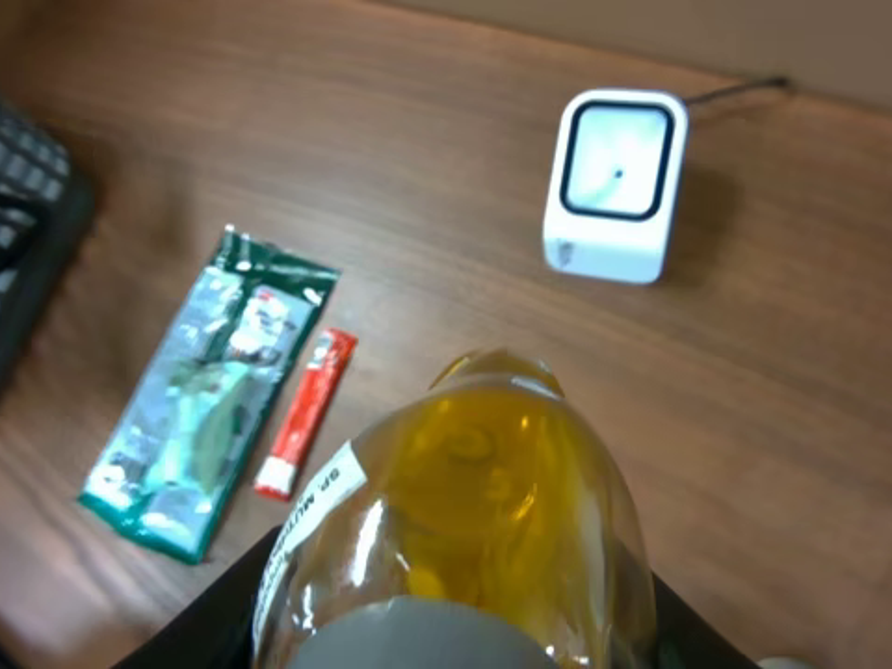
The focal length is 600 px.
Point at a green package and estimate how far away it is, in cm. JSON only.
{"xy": [170, 465], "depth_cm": 49.5}
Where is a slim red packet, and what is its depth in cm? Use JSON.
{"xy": [339, 342], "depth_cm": 53.6}
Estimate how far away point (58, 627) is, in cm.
53.9
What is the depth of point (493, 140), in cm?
55.6
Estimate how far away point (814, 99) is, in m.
0.48
